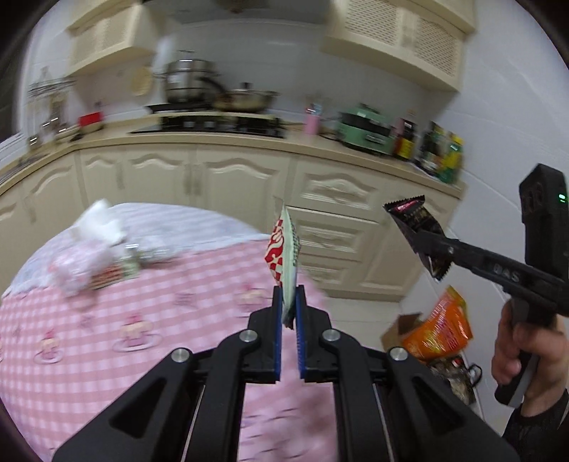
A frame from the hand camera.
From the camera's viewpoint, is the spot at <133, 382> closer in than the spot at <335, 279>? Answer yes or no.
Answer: Yes
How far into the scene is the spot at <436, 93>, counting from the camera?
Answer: 0.904 m
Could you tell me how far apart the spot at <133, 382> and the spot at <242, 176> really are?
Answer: 0.787 m
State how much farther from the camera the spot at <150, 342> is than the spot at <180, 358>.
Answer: 0.125 m
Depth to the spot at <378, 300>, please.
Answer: 1.237 m
